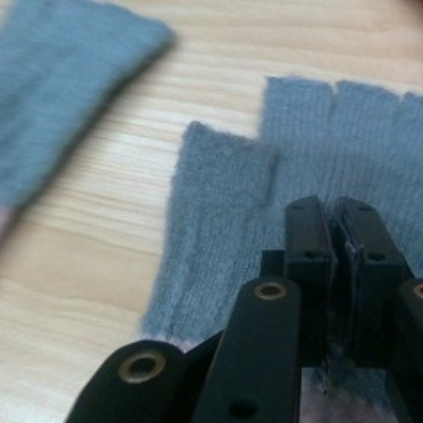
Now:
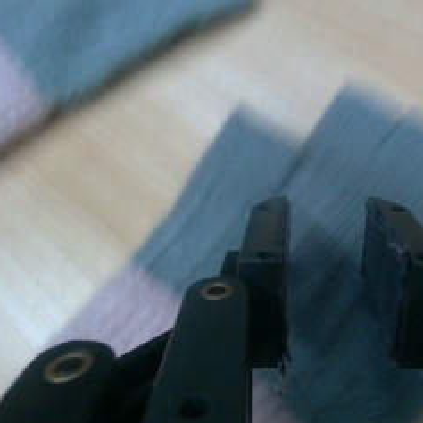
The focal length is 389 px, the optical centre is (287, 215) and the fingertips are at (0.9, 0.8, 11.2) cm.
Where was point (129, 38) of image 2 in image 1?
[62, 114]
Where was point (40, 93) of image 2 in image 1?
out of view
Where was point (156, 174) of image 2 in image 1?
[141, 235]
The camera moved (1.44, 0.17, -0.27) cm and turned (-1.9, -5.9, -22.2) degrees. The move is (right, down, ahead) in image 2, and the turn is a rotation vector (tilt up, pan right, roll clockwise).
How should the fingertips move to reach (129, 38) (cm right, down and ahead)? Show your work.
Match in image 1: (62, 114)
Lens distortion: small
With the camera's turn undone = (62, 114) rotated by (1.9, 5.9, 22.2) degrees = (164, 38)
Parallax in x = 164 - 129 = 35 px
Pixels from centre = 164 - 287 = -123 px
Depth = (focal length * move right - pixels from centre * move ahead) / parallax = (389 * 1.44 - (-123) * (-0.27)) / 35 = (560.16 - 33.21) / 35 = 526.95 / 35 = 15.1 cm
Right of the camera = (x - centre x) * depth / focal length = (129 - 287) * 15.1 / 389 = -6.1 cm
Down from the camera = (y - centre y) * depth / focal length = (38 - 215) * 15.1 / 389 = -6.9 cm
From the fingertips = (right, down, depth) - fingertips = (-6.1, -6.9, 15.1) - (0.9, 0.8, 11.2) = (-7.0, -7.7, 3.9) cm
Would the fingertips close on that exact spot? no
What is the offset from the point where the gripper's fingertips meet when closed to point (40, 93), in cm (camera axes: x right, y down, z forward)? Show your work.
Match in image 1: out of view, so can't triangulate
Depth: about 15.5 cm
Right of the camera: about -10.0 cm
Down from the camera: about -4.9 cm
From the fingertips = (right, down, depth) - fingertips = (-10.0, -4.9, 15.5) - (0.9, 0.8, 11.2) = (-10.9, -5.7, 4.3) cm
Would the fingertips close on that exact spot? no
